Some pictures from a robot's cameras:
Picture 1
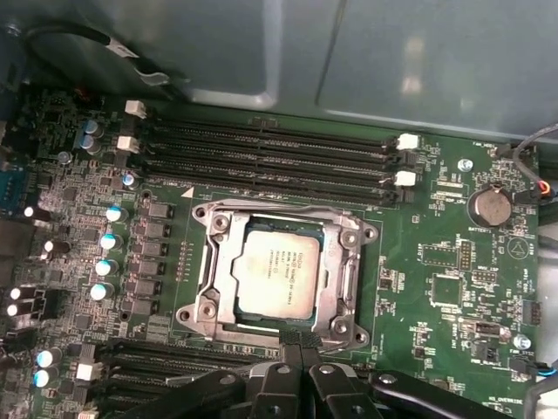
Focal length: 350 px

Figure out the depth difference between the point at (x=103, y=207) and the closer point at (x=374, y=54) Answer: around 5.1 cm
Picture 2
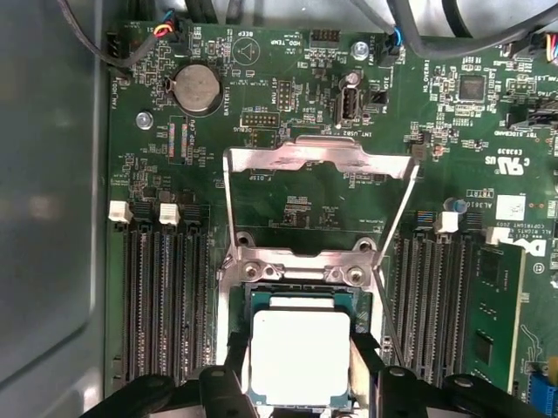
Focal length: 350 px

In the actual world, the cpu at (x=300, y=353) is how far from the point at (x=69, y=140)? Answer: around 12.8 cm
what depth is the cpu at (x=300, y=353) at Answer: around 14.9 cm
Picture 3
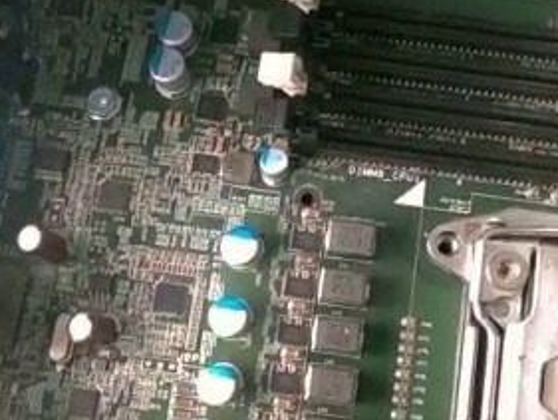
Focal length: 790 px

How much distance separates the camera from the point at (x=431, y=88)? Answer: around 18.1 cm
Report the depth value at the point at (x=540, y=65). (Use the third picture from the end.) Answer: around 13.5 cm
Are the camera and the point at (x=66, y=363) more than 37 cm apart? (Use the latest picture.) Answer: no
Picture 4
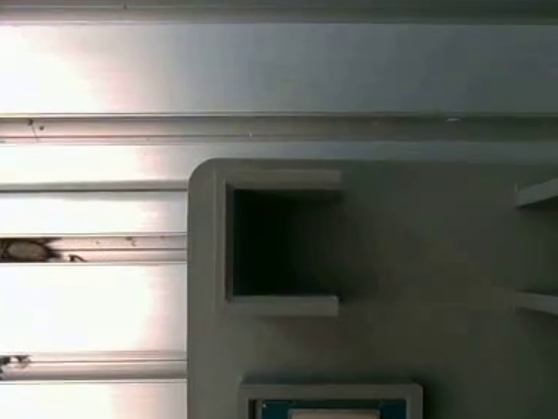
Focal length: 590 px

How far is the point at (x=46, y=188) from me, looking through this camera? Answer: around 20.5 cm
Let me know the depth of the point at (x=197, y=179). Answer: around 19.7 cm
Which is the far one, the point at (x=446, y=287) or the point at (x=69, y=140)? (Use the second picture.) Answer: the point at (x=446, y=287)
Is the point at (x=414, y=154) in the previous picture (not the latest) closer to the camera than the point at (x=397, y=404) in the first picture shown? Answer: no
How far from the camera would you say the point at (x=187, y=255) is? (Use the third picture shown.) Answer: around 17.9 cm
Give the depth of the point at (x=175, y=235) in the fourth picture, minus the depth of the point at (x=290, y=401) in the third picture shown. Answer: 3.2 cm
